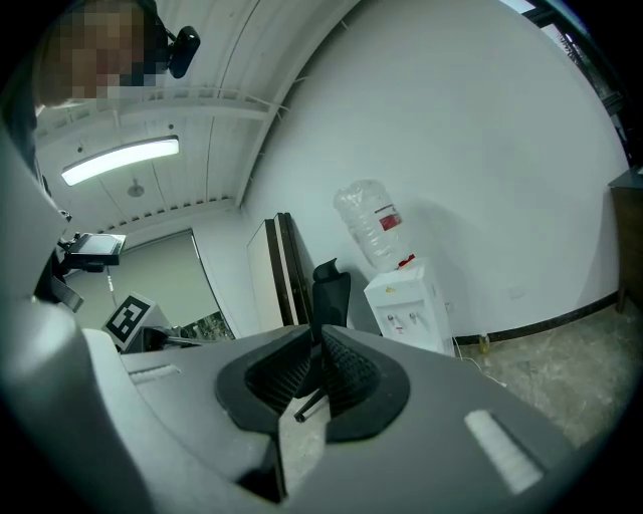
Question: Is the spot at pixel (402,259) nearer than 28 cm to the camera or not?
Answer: no

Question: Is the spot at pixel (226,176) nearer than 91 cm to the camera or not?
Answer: no

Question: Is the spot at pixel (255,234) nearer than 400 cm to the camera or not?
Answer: yes

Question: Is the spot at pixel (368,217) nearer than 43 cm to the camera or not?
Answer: no

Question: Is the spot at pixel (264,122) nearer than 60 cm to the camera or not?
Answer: no

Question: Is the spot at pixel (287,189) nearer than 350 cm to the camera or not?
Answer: yes

